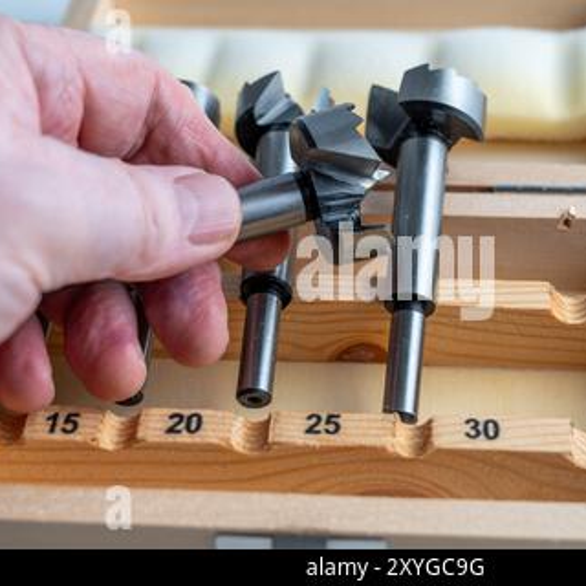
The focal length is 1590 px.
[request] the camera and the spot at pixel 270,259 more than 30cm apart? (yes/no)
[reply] yes
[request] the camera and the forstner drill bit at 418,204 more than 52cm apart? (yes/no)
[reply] no
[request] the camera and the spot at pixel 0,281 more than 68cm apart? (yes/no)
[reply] no
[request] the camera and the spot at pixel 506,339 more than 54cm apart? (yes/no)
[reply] no
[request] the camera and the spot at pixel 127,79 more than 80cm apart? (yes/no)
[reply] no
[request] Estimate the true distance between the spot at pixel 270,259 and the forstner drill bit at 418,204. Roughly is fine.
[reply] My estimate is 0.04m.
